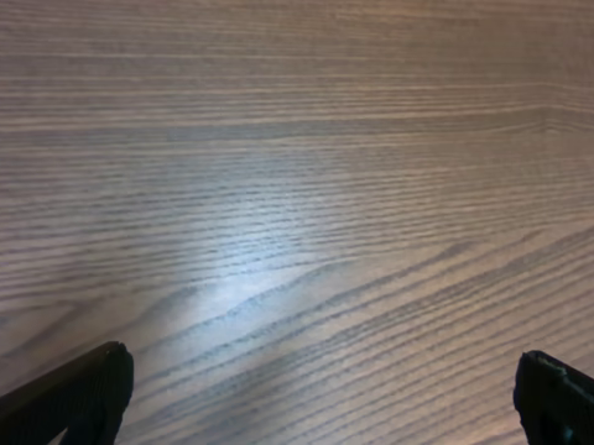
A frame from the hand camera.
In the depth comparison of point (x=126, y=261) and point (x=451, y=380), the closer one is point (x=126, y=261).
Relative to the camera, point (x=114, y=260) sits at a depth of 8.4 in.
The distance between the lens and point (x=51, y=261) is 8.1 in.
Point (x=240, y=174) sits 9.5 in from the camera.
